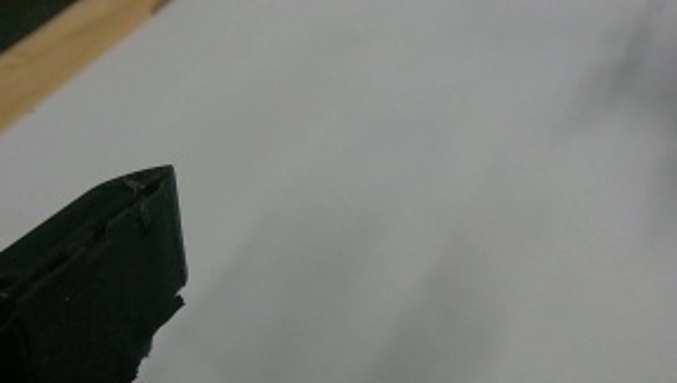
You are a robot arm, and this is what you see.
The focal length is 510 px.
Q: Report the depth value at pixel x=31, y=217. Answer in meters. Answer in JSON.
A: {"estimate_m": 0.304}
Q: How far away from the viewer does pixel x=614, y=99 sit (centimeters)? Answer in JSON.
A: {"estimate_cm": 31.9}
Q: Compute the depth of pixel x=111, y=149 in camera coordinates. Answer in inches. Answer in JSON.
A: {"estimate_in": 12.9}
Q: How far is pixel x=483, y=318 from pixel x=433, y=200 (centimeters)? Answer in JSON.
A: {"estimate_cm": 7.2}
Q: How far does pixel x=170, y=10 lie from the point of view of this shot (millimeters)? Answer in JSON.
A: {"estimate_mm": 406}
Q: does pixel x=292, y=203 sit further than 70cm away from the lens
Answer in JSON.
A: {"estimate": false}
